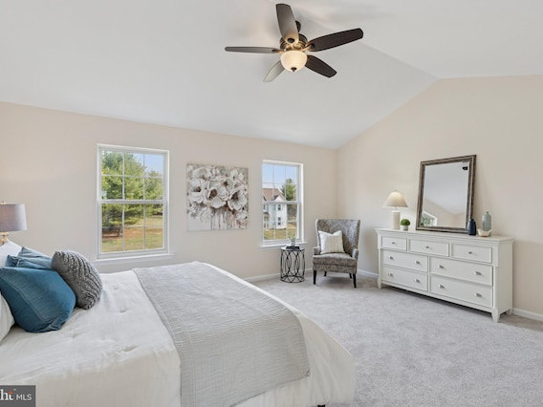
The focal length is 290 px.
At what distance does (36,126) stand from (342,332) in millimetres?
3968

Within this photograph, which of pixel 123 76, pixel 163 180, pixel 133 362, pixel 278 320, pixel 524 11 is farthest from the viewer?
pixel 163 180

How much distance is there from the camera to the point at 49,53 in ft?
8.69

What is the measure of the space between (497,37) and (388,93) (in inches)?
65.3

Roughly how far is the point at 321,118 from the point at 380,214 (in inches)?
74.5

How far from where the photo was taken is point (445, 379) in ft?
6.84

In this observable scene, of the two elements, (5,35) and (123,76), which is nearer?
(5,35)

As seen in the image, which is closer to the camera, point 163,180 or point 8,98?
point 8,98

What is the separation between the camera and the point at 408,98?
441 centimetres

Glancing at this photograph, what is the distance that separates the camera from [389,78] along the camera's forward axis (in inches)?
149

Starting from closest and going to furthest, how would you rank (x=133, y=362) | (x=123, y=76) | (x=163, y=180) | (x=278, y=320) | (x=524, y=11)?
(x=133, y=362)
(x=278, y=320)
(x=524, y=11)
(x=123, y=76)
(x=163, y=180)

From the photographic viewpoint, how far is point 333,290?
4.21 metres

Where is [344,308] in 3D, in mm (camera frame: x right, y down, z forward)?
(891, 1273, 3529)

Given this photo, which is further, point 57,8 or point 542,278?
point 542,278

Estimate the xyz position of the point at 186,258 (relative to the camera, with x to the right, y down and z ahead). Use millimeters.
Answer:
(-1199, 781, 4154)

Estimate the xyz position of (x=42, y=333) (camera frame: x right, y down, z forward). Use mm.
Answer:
(-1131, 645, 1455)

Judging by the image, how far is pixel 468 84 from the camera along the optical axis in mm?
3762

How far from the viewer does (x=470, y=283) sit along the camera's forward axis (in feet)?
11.0

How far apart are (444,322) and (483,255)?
0.89 meters

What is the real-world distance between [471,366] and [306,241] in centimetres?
326

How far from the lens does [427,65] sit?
3.45 meters

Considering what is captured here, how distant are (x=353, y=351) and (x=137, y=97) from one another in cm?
346

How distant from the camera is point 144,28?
254 cm
